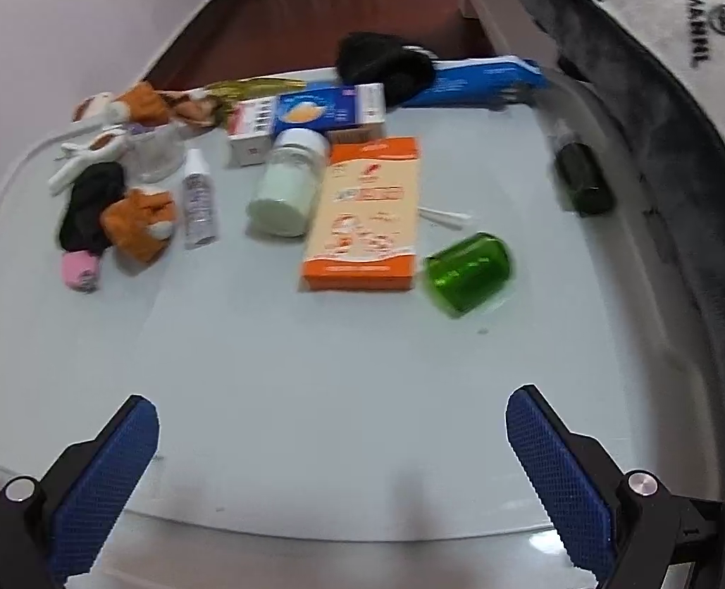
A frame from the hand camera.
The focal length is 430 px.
**camera distance: the point at (519, 311) less than the point at (437, 184)?**
yes

**The point at (435, 296) or the point at (416, 54), farther from camera?**
The point at (416, 54), it's more distant.

**Work out how far the point at (316, 511) is from the camera's viewpoint. Give it in centimeters.**
Maybe 18.6 centimetres.

**the camera and the point at (29, 118) more than 100 centimetres apart?**
no

**I'm wondering how far the point at (519, 311) is from the point at (437, 184). Give it in centimeters.**
Best guess: 10.9 centimetres.

**please estimate depth for the point at (230, 554)
Give it in centimeters.**
The camera is 17.6 centimetres from the point at (230, 554).

